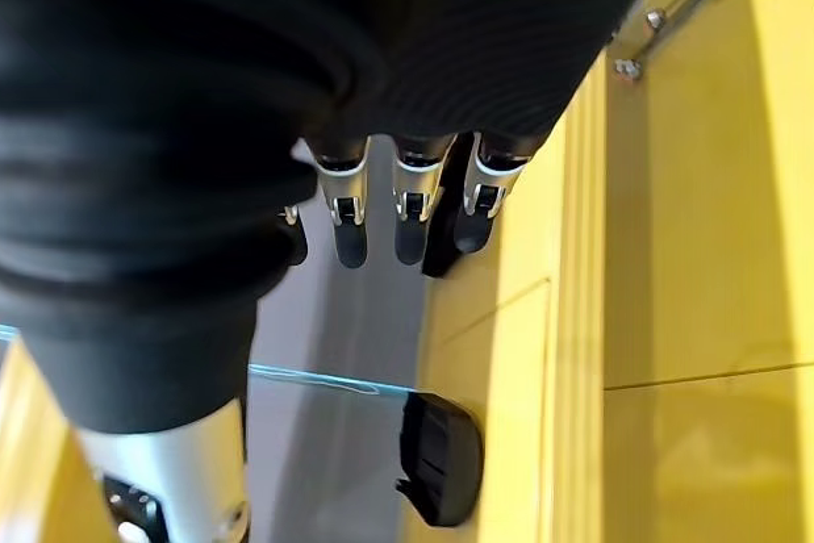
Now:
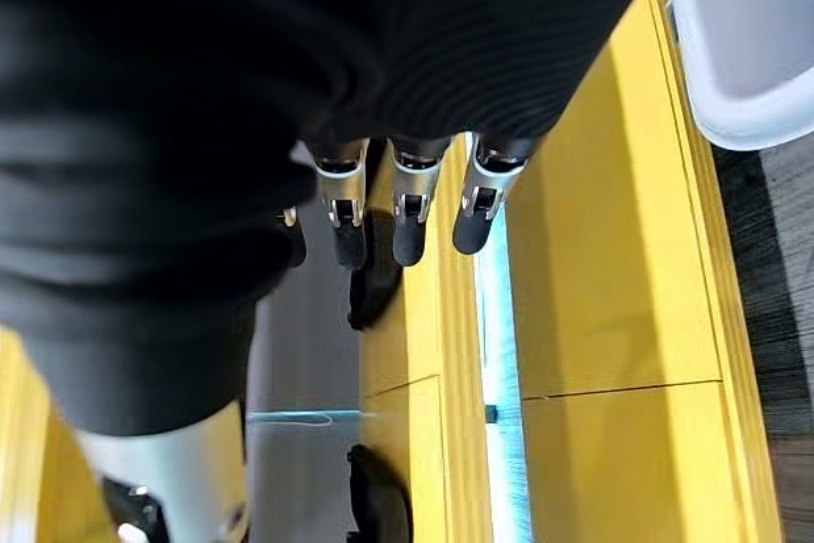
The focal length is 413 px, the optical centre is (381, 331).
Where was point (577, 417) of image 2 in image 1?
[669, 408]
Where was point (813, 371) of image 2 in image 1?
out of view
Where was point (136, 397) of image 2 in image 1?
on the gripper
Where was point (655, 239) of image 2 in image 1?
[799, 202]
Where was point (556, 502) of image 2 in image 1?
[629, 506]
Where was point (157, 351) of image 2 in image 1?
on the gripper
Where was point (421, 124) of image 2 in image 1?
on the gripper
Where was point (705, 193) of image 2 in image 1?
out of view
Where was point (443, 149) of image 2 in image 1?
on the gripper
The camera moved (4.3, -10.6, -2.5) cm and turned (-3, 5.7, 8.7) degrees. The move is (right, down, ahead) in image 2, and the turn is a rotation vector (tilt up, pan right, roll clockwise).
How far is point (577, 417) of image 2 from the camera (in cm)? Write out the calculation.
In image 1: (669, 408)
Lens distortion: small
With the camera's turn undone = (669, 408) rotated by (3, -5.7, -8.7) degrees = (616, 344)
Disparity in y = 344 − 417 = -73 px
Pixels from centre = 344 − 331 = 13 px
Depth = (focal length × move down − pixels from centre × move ahead) ÷ disparity = (413 × (-10.6) − 13 × (-2.5)) ÷ (-73) = (-4377.8 − (-32.5)) ÷ (-73) = -4345.3 ÷ (-73) = 59.5 cm
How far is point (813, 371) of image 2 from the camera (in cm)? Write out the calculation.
In image 1: out of view, so can't triangulate
Depth by eye ≈ 59.9 cm
